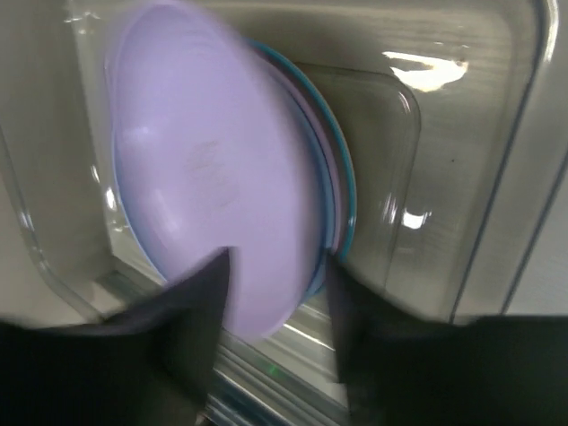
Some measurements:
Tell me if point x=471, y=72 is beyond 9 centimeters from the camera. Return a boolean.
True
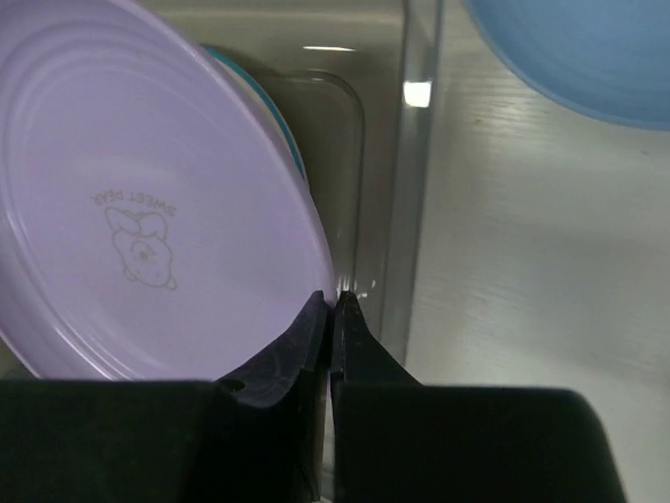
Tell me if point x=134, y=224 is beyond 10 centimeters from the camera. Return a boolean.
True
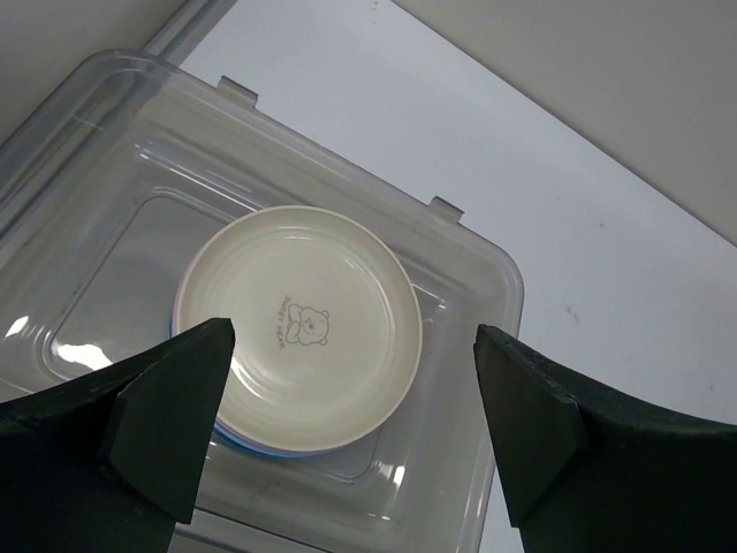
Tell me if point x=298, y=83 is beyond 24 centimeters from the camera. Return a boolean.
True
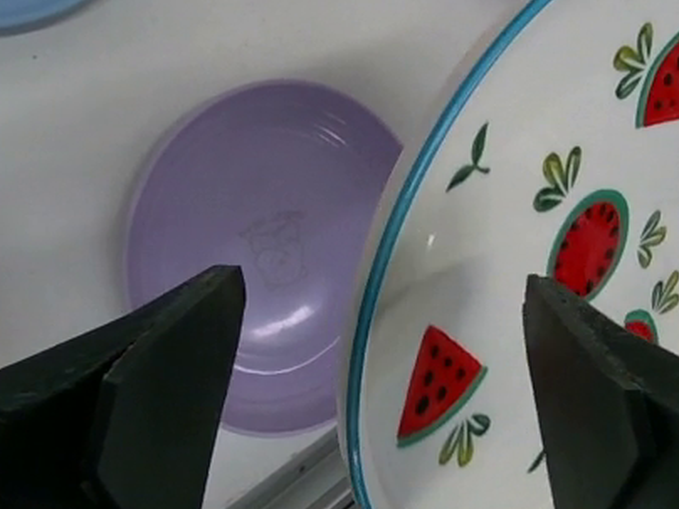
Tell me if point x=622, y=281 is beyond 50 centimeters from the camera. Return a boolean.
False
